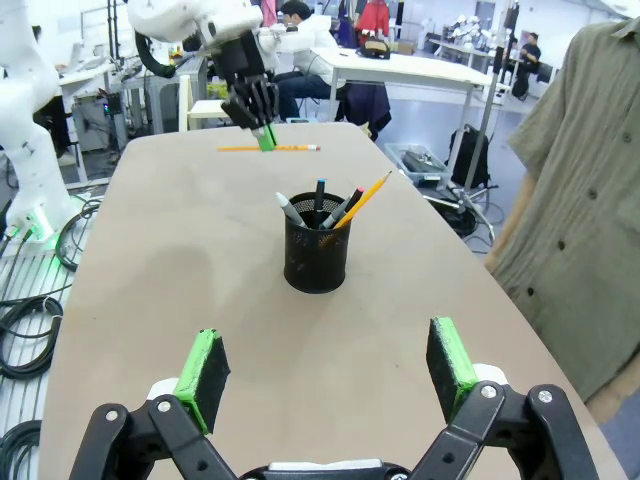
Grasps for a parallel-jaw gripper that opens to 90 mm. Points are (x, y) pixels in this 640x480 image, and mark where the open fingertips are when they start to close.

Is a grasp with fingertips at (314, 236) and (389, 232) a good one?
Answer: No

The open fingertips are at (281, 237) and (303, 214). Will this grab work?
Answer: Yes

